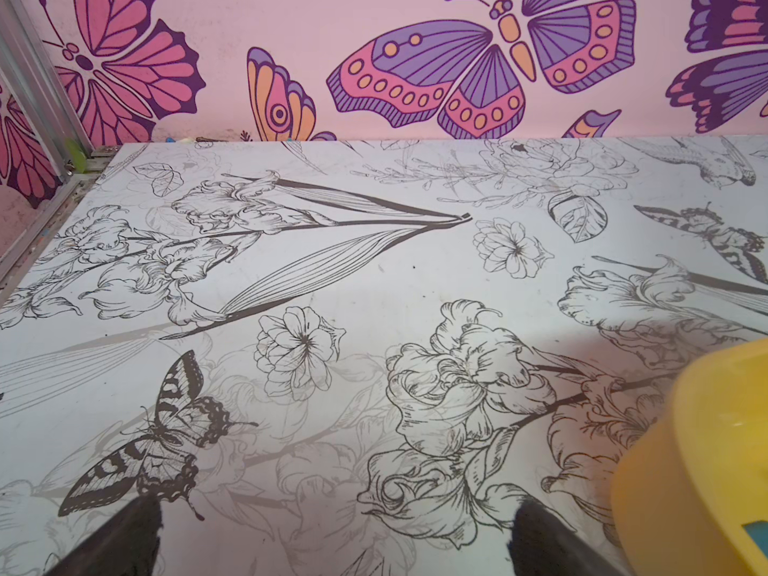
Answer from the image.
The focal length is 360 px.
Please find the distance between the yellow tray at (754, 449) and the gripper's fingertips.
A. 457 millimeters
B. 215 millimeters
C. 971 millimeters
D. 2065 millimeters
B. 215 millimeters
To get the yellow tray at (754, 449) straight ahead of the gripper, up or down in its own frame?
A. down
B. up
A. down
